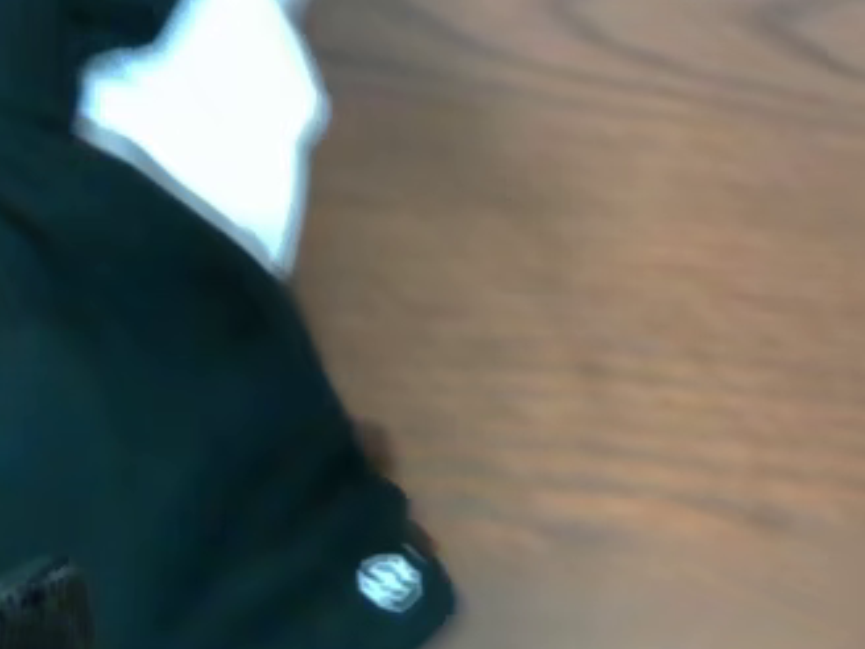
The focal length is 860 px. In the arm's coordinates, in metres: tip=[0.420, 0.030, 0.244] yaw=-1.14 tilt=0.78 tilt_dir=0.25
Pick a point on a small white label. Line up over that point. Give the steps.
Small white label: pixel (388, 576)
Going straight down, the gripper lands at: (383, 579)
Gap right in the image ~ 0.002 m
Gap up in the image ~ 0.001 m
Image right, in the arm's axes = (cos(yaw), sin(yaw)) = (cos(-1.14), sin(-1.14)) = (0.418, -0.909)
Image up, in the arm's axes = (-sin(yaw), cos(yaw)) = (0.909, 0.418)
Move = gap right * image right + gap up * image up = 0.002 * (0.418, -0.909) + 0.001 * (0.909, 0.418) = (0.002, -0.001) m
New position = tip + move = (0.420, 0.030) + (0.002, -0.001) = (0.422, 0.029) m
Distance to move = sqrt(0.002**2 + (-0.001)**2) = 0.002 m
Lined up before moving (within 0.02 m)? 0.002 < 0.02, so yes
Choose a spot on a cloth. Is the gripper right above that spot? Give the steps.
Cloth: pixel (222, 72)
Going straight down, the gripper lands at: (383, 579)
Gap right in the image ~ -0.073 m
Gap up in the image ~ 0.192 m
Image right, in the arm's axes = (cos(yaw), sin(yaw)) = (cos(-1.14), sin(-1.14)) = (0.418, -0.909)
Image up, in the arm's axes = (-sin(yaw), cos(yaw)) = (0.909, 0.418)
Move = gap right * image right + gap up * image up = -0.073 * (0.418, -0.909) + 0.192 * (0.909, 0.418) = (0.144, 0.147) m
New position = tip + move = (0.420, 0.030) + (0.144, 0.147) = (0.564, 0.177) m
Distance to move = sqrt(0.144**2 + 0.147**2) = 0.206 m
Lined up (within 0.02 m)? 0.206 >= 0.02, so no
